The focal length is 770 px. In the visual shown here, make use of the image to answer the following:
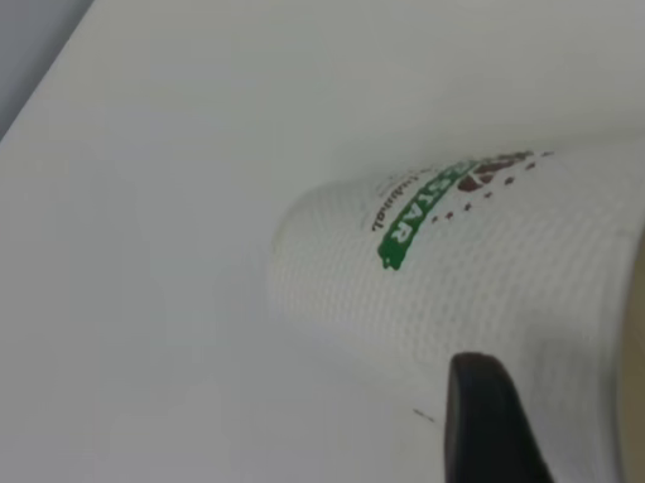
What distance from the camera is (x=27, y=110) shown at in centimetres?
46.0

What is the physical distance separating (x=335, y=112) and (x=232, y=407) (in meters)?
0.139

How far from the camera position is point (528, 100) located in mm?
244

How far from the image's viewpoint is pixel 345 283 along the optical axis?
20.7 centimetres

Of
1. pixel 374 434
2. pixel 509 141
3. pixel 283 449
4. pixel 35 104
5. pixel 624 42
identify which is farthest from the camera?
pixel 35 104

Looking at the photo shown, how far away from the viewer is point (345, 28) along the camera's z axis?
11.57 inches

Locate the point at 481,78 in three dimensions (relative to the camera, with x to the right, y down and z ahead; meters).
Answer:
(0.052, -0.054, 0.255)

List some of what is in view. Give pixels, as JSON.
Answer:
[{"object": "cup", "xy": [502, 284]}]

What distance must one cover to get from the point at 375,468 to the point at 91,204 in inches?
8.59

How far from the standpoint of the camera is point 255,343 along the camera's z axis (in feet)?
1.095

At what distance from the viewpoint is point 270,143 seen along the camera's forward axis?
0.324 metres

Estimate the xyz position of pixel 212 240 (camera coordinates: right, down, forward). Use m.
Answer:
(-0.050, -0.001, 0.351)

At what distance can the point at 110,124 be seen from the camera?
0.403 m

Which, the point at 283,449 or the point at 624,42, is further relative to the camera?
the point at 283,449

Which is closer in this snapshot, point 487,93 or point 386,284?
point 386,284

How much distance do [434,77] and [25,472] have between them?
357mm

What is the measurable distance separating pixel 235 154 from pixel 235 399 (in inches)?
4.27

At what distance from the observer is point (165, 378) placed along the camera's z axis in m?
0.377
